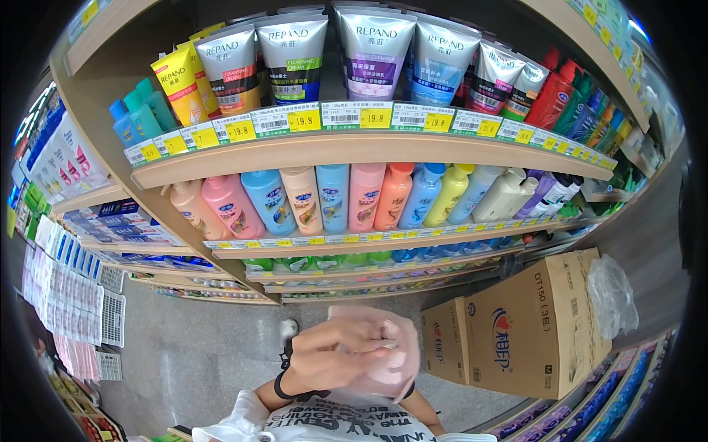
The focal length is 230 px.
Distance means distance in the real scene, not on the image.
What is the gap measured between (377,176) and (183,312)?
1.705 metres

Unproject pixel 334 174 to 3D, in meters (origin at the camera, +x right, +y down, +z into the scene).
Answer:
(-0.030, -0.073, 0.375)

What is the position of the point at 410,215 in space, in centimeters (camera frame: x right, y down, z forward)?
(13.0, -0.6, 49.5)

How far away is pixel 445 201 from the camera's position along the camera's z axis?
468 millimetres

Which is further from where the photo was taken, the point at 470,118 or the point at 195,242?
the point at 195,242

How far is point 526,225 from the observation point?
575mm

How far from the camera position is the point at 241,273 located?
27.54 inches

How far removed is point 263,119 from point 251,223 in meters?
0.304

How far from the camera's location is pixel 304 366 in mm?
162

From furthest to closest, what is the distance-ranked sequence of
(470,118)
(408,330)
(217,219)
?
(217,219), (470,118), (408,330)

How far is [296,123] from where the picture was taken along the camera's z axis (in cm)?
23.7

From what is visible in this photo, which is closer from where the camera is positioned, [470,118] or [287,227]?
[470,118]

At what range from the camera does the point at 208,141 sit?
234mm

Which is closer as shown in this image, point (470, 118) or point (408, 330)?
point (408, 330)

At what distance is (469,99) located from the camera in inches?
9.96

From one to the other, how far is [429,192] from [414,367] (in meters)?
0.326

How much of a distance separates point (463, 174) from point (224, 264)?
68.3 cm

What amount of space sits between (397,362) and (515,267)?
120.2 centimetres

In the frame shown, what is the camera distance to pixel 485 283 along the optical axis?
1.350 m

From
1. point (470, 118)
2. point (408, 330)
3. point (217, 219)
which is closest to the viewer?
point (408, 330)

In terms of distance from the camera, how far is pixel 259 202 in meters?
0.414

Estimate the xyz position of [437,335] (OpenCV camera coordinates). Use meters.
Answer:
(0.467, 0.643, 1.051)

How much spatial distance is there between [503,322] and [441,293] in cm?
82.6
